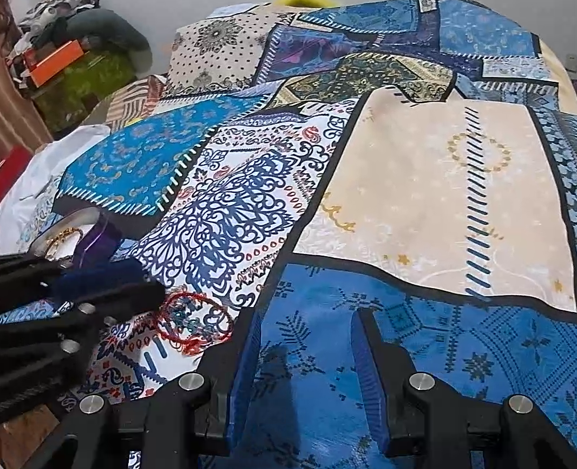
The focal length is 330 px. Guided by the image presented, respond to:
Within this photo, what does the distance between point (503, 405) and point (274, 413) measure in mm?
83

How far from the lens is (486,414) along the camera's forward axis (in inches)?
2.48

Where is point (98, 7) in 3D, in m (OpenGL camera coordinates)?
(-1.062, 1.245, -1.303)

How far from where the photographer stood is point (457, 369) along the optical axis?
0.12 meters

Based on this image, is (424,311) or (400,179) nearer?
(424,311)

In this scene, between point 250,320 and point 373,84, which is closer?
point 250,320

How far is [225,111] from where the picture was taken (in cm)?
43.8

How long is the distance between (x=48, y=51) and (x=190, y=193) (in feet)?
5.20

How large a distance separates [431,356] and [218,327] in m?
0.10

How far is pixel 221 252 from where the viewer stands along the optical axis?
0.633 ft

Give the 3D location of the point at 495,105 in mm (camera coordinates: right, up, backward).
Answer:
(210, 133, -275)

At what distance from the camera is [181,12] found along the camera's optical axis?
133.8cm

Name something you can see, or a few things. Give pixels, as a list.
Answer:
- box [78,230]
- bracelet [196,320]

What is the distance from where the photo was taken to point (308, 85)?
0.42 meters

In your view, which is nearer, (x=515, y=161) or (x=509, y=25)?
(x=515, y=161)

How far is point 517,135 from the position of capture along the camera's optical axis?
0.24 meters

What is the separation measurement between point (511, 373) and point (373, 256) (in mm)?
92

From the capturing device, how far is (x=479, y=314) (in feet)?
0.45
